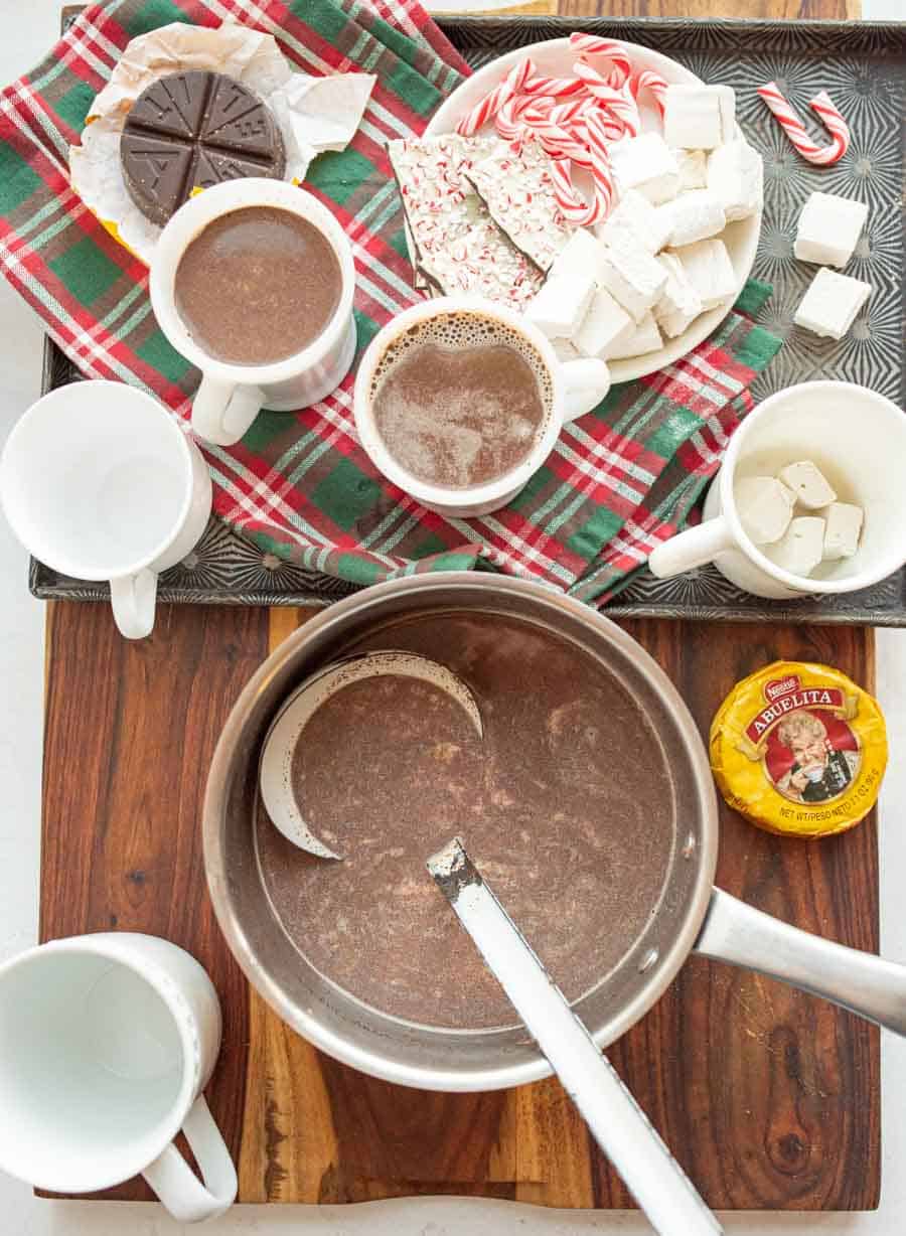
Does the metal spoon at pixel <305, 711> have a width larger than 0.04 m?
Yes.

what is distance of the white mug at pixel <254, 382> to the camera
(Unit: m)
Close to 0.767 m.

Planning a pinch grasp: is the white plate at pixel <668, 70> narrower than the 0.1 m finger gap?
No.

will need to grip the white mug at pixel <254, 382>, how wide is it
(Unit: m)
Around 0.083 m, I'd say.

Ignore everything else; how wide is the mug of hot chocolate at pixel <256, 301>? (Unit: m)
About 0.088 m across.

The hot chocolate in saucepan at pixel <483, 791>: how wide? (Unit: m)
About 0.175 m, judging by the image.

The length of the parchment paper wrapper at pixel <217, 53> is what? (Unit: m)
close to 0.140 m

